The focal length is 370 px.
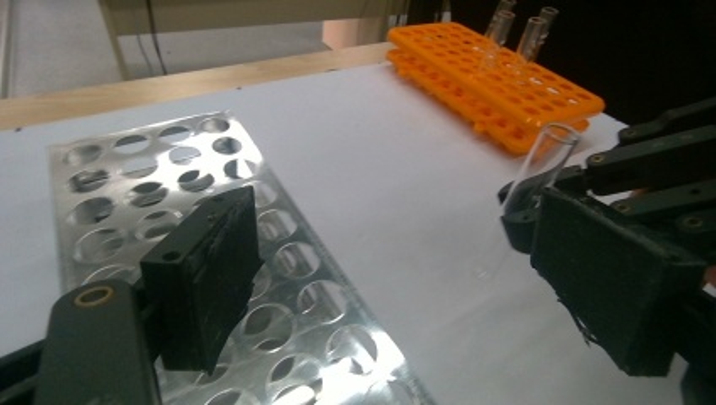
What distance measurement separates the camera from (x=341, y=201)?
298 mm

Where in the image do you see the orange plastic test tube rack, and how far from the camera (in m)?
(497,76), 0.402 m

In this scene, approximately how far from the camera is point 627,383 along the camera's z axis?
0.214 metres

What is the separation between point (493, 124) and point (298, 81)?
0.230m

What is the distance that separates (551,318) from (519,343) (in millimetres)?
34

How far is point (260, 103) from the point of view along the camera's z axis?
0.394m

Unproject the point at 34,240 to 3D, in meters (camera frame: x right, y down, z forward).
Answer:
(-0.213, 0.025, 0.239)

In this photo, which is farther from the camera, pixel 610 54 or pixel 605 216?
pixel 610 54

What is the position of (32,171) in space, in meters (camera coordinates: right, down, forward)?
(-0.254, -0.025, 0.284)

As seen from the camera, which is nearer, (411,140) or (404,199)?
(404,199)

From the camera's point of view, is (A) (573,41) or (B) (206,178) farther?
(A) (573,41)

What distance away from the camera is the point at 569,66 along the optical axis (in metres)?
1.040

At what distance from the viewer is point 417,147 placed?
0.366 m

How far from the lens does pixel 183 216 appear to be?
0.172 meters

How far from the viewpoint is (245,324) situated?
0.137 meters

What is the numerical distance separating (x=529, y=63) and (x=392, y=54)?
0.167 metres

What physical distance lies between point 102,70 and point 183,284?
88.30 inches

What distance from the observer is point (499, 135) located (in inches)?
14.50
